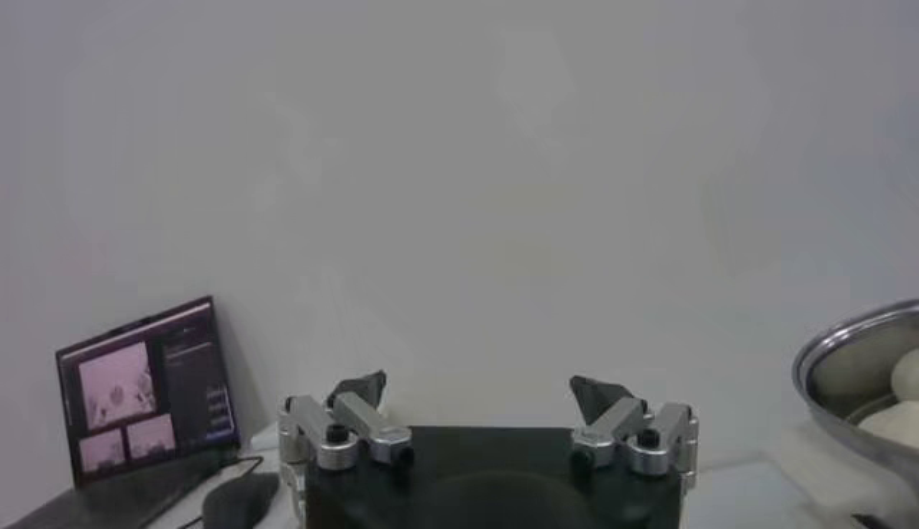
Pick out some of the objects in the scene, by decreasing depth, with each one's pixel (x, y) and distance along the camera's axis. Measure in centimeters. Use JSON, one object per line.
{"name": "black laptop", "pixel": [150, 416], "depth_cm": 78.1}
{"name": "metal bowl", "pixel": [843, 375], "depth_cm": 39.7}

